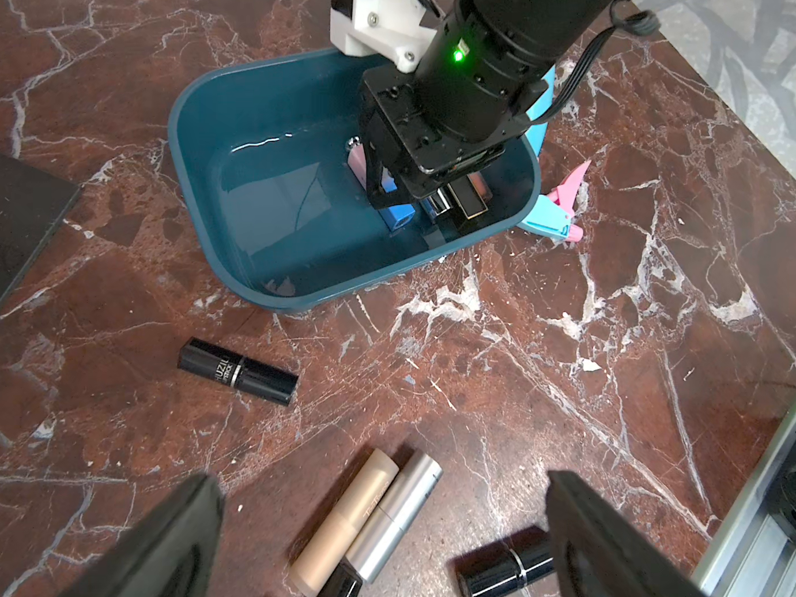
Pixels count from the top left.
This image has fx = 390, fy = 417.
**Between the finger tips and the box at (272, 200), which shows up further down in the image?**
the finger tips

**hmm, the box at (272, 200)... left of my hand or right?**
left

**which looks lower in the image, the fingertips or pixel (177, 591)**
pixel (177, 591)

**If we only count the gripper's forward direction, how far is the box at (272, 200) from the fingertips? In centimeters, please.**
23.5 centimeters

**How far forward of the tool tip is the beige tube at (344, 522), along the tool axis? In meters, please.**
0.084 meters

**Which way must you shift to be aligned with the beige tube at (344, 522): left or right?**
left

